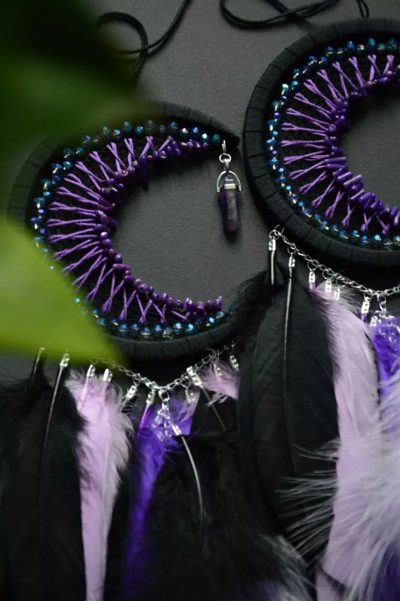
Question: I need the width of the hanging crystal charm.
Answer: 1.2 cm

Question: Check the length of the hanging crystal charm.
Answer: 5.0 cm

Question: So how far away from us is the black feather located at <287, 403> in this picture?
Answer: 37.6 cm

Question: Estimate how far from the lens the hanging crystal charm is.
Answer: 41.9 cm

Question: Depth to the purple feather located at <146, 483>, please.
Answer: 38.2 cm

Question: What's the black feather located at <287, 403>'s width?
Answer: 4.5 cm

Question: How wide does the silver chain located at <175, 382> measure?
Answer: 0.4 cm

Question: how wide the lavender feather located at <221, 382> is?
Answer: 2.2 cm

